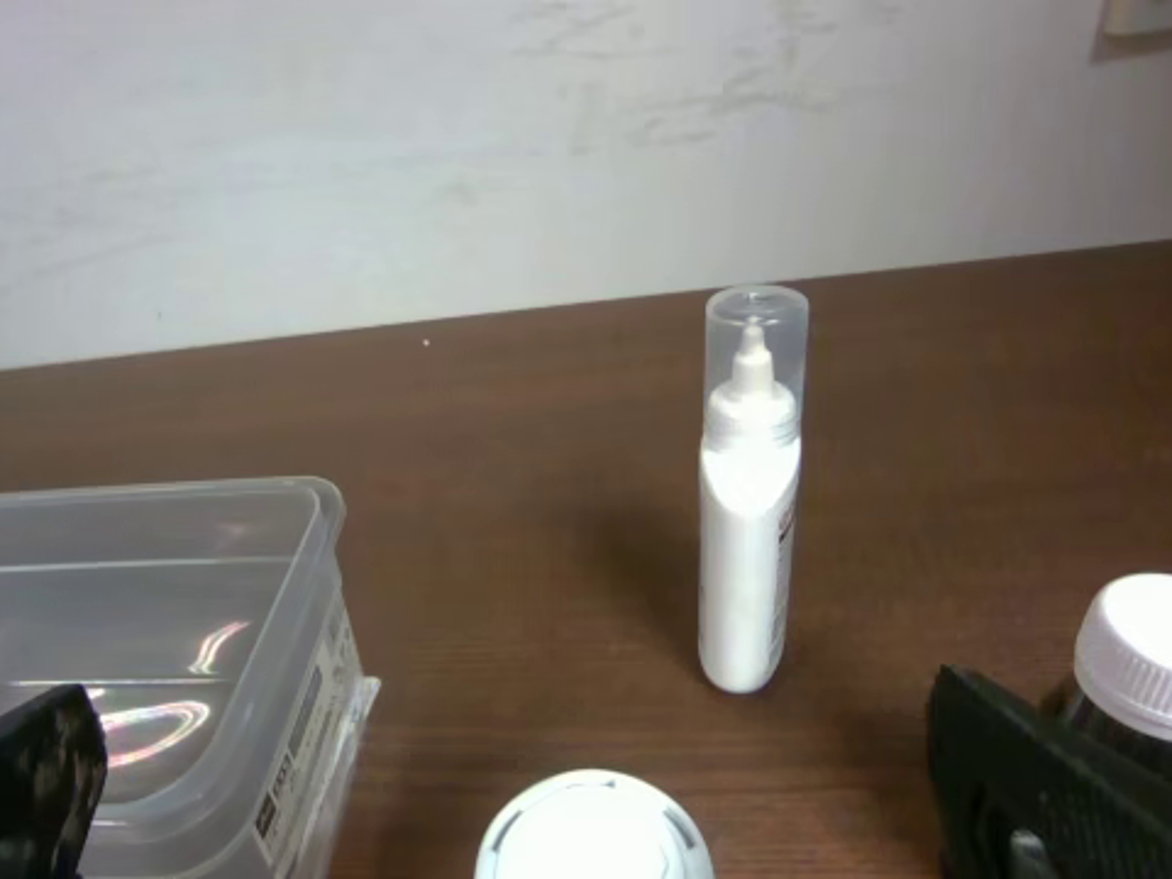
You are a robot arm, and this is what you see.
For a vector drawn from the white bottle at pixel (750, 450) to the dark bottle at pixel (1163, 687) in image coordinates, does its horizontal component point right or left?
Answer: right
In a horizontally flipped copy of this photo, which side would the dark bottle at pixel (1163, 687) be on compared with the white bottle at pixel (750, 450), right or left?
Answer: left
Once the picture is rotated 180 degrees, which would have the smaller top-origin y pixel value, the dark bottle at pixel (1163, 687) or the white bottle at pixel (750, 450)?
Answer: the dark bottle
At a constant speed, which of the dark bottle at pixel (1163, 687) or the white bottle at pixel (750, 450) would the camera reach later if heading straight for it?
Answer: the white bottle
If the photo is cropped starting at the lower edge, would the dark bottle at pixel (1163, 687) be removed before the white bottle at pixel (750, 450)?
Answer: yes
